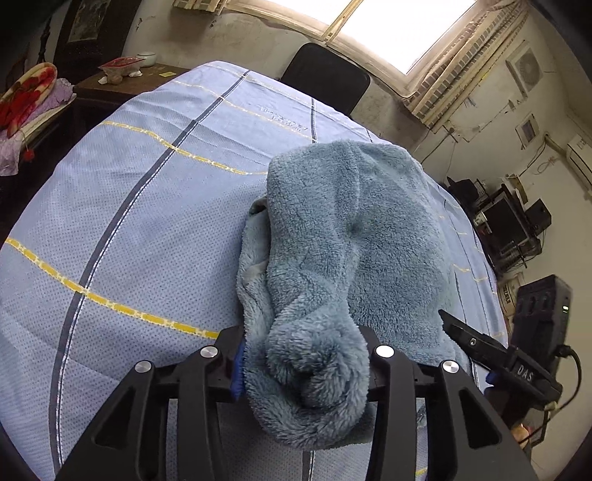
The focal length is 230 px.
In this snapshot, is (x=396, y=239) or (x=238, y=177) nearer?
(x=396, y=239)

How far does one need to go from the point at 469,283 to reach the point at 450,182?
125.4cm

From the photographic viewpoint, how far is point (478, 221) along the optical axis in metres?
1.070

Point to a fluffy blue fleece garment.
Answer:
(347, 241)

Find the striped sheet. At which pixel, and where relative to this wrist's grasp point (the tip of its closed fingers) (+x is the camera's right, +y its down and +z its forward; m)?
(147,207), offset (-0.106, -0.067, 0.005)

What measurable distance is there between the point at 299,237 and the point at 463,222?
0.708 m

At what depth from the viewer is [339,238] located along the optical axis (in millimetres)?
129

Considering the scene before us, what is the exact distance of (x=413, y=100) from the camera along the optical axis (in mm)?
892

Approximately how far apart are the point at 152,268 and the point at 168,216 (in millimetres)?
42

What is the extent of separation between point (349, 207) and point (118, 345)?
159mm

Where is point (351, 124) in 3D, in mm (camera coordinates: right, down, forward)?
(124, -289, 452)

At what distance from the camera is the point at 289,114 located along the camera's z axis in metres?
0.337

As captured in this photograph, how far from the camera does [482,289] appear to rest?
1.338ft

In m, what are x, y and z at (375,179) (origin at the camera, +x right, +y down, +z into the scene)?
(0.057, -0.052, 0.151)

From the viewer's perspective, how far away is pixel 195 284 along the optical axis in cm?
13.1

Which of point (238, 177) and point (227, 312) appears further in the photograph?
point (238, 177)

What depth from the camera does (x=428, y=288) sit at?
129mm

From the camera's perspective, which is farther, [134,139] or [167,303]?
[134,139]

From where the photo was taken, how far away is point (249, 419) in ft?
0.339
